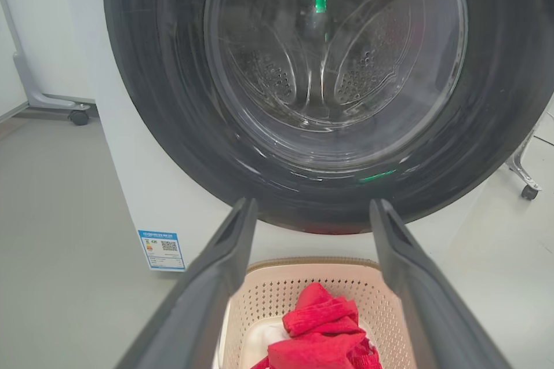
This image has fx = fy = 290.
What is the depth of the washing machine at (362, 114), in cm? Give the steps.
Actual size ≈ 54.1 cm
Edge pixels: (99, 114), (540, 114)
Size in the image = 540 − 99 = 441 px
Depth = focal length × actual size / size in the image = 290 × 54.1 / 441 = 35.6 cm
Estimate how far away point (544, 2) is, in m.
0.252
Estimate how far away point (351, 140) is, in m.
0.418
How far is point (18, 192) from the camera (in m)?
0.619
